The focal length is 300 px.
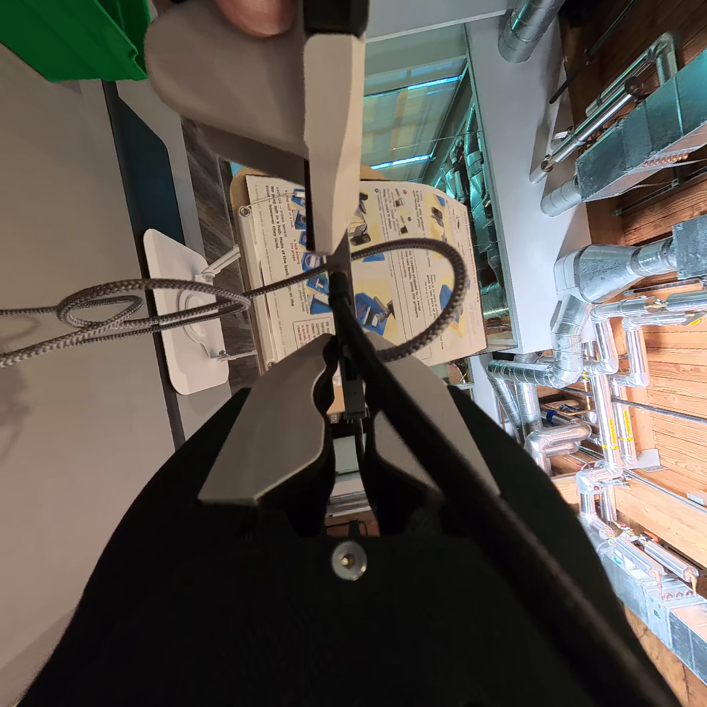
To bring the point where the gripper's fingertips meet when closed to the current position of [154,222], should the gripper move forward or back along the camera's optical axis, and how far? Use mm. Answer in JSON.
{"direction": "forward", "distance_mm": 263}

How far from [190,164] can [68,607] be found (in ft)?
8.878

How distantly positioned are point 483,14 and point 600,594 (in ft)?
12.625

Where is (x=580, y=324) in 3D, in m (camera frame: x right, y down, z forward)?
(1.871, -0.241, 2.441)

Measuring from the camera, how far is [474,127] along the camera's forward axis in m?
3.276

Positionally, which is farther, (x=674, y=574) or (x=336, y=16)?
(x=674, y=574)

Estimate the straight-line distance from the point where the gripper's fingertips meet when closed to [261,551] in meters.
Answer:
0.103

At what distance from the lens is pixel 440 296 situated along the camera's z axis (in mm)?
472

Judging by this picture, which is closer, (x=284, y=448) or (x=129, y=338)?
(x=284, y=448)

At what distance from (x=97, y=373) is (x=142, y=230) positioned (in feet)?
0.671

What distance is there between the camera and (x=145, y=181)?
405 mm

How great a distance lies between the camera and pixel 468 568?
0.049 m

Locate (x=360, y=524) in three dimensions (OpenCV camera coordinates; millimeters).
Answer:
(62, 1480, 2573)

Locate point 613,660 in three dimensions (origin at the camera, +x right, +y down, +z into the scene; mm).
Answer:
(36, 43, 41)

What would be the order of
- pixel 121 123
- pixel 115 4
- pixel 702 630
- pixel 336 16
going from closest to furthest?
pixel 336 16 → pixel 115 4 → pixel 121 123 → pixel 702 630

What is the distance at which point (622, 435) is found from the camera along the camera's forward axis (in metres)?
2.523

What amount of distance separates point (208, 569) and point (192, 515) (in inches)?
0.58

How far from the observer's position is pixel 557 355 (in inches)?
100.18

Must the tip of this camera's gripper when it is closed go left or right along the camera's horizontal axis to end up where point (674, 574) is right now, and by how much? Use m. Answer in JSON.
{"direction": "right", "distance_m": 2.258}

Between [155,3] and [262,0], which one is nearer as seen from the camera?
[262,0]

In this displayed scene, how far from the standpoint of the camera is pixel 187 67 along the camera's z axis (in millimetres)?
79

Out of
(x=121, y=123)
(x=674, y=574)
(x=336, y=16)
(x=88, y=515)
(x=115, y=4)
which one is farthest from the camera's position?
(x=674, y=574)

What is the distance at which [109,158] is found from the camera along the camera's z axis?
1.130ft

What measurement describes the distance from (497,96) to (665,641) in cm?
427.9

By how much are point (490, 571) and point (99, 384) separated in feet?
1.150

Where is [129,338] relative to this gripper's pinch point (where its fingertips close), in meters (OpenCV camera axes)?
(-0.246, -0.009, 0.182)

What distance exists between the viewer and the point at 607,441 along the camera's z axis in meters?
2.437
